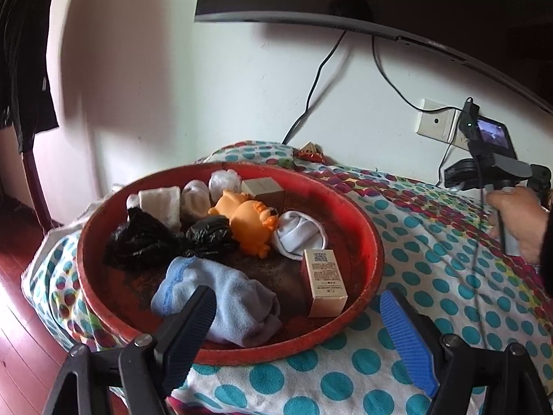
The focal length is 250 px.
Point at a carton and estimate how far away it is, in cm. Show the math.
Location: (324, 282)
Endpoints: (309, 284), (343, 281)
Apparent span = √((343 - 309)² + (284 - 281)²) = 34 px
True span ≈ 2.9 cm
Distance = focal length × true span / apparent span = 250 × 2.9 / 34 = 21.3 cm
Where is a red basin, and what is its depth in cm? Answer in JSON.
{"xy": [367, 235], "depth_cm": 27.7}
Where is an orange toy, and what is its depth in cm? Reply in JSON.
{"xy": [248, 222], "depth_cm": 25.1}
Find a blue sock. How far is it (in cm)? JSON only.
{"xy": [227, 304], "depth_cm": 15.6}
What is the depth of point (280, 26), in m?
0.446
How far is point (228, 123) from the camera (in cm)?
58.1
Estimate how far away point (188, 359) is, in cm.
7.7
